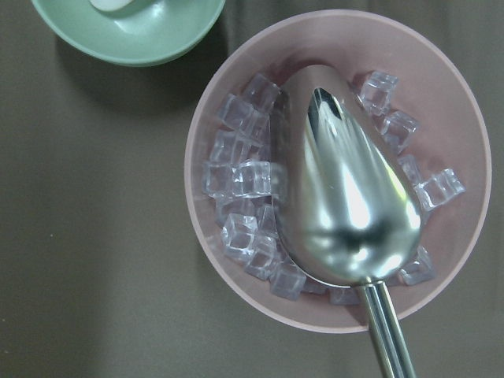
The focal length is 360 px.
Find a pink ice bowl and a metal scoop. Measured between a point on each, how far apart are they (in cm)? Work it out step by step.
Pink ice bowl: at (352, 41), depth ~ 24.8 cm
Metal scoop: at (347, 208), depth ~ 22.2 cm
Gap in the image plane ~ 11.3 cm
Depth gap = 24.8 - 22.2 = 2.6 cm
Distance = sqrt(gap in the image plane**2 + depth gap**2) = sqrt(11.3**2 + 2.6**2) = 11.6 cm
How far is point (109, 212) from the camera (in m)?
0.30
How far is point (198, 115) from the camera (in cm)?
21.1
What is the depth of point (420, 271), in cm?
25.2
